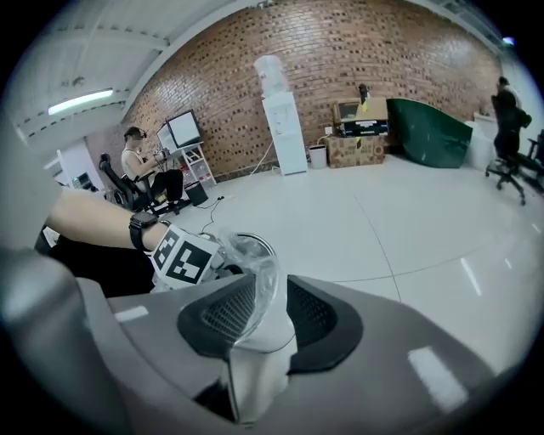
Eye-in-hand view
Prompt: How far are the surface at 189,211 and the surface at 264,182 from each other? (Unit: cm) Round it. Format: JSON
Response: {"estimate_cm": 100}

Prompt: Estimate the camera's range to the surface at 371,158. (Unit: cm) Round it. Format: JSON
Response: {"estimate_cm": 110}

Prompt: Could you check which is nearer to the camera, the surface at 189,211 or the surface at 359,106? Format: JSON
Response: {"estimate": "surface at 359,106"}

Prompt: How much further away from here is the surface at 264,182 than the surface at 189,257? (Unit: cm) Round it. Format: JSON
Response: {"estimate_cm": 132}

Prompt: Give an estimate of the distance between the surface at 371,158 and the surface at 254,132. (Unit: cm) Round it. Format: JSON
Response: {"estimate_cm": 147}

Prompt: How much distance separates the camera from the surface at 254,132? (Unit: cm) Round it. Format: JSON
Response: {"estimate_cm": 159}

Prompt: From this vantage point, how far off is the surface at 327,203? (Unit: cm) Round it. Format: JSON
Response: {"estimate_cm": 80}

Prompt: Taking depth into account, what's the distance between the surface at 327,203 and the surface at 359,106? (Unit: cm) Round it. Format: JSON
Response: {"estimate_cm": 108}

